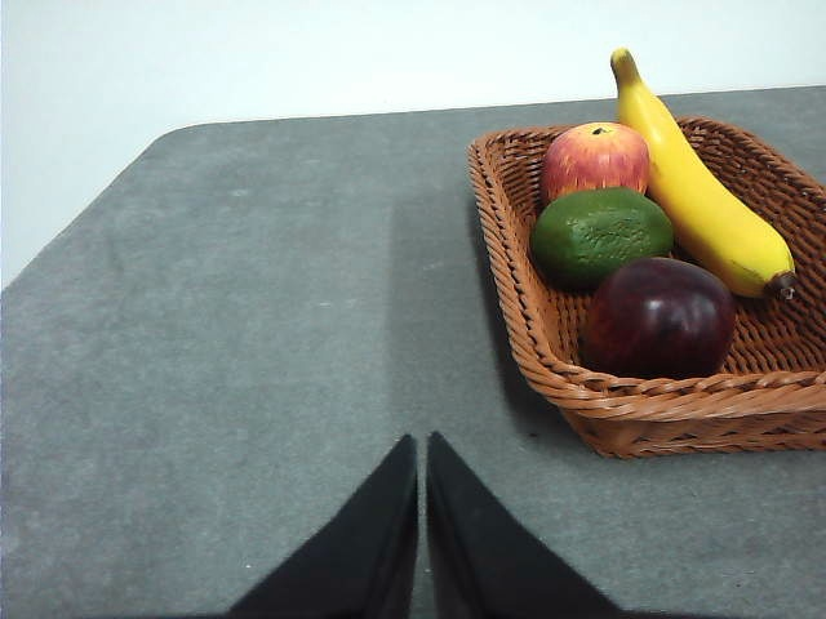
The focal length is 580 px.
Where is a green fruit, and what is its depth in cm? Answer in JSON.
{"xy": [591, 231], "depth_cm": 31.9}
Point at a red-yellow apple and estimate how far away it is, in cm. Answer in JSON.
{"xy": [598, 155], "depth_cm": 36.2}
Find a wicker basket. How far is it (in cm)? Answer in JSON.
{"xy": [764, 402], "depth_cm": 20.4}
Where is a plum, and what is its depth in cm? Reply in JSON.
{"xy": [661, 315], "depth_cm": 24.7}
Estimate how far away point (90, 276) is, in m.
0.410
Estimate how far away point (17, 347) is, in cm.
34.7
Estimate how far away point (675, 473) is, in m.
0.252
